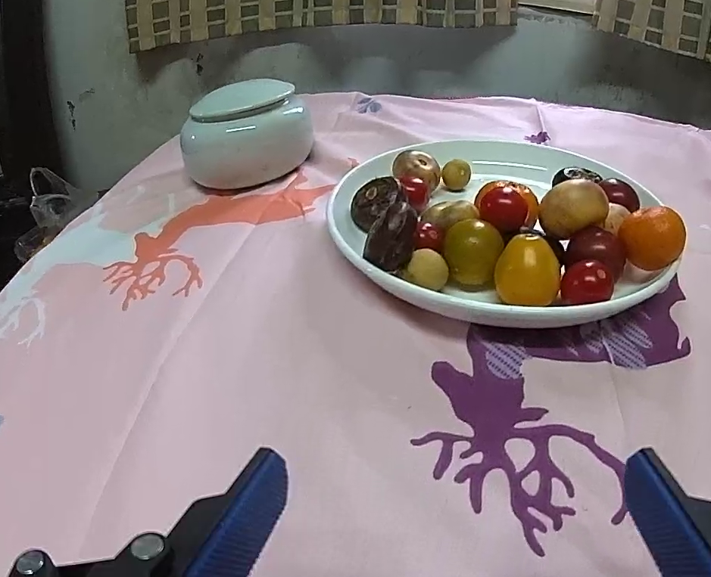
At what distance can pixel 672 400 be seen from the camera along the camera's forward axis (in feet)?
0.652

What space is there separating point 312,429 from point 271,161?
0.288 m

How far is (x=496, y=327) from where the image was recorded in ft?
0.833

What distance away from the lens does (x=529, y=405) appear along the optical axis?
210 mm

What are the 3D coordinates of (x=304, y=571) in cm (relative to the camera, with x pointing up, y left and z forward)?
(-11.1, 2.5, 16.1)

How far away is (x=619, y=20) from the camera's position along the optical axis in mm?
725

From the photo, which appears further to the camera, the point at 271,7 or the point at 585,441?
the point at 271,7

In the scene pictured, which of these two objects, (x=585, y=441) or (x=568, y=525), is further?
(x=585, y=441)

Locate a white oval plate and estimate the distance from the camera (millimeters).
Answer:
(371, 265), 260 millimeters

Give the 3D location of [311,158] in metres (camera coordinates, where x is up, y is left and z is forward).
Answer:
(0.137, 0.050, 0.481)

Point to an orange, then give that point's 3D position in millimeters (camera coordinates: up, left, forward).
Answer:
(653, 238), at (33, -173, 234)

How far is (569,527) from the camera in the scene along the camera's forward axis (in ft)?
0.521

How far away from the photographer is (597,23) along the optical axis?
2.412 feet

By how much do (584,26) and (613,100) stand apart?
20.0 centimetres

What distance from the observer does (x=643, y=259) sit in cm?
24.1

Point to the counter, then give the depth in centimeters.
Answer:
(318, 389), 23.5 centimeters

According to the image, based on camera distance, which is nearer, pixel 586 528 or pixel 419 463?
pixel 586 528

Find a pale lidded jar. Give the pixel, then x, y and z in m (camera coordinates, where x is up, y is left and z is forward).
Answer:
[247,136], at (0.139, 0.103, 0.407)

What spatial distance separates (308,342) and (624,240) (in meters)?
0.199

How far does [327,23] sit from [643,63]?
71.9 centimetres

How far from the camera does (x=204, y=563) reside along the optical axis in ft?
0.234

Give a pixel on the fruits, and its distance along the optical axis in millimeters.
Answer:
(527, 271), 239 millimeters
